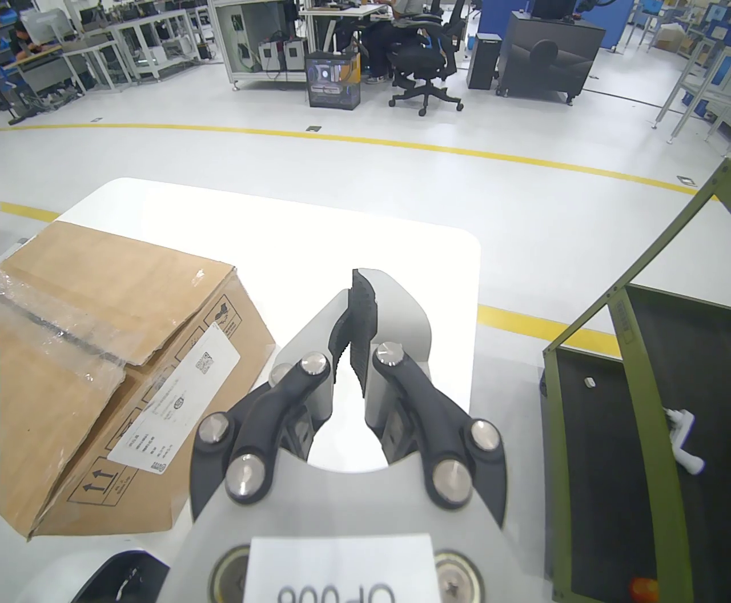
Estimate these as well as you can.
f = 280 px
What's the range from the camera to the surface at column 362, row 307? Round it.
about 11 cm
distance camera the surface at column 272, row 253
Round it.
about 53 cm
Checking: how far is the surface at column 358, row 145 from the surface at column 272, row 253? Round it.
about 195 cm
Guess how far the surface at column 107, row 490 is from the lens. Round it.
about 21 cm
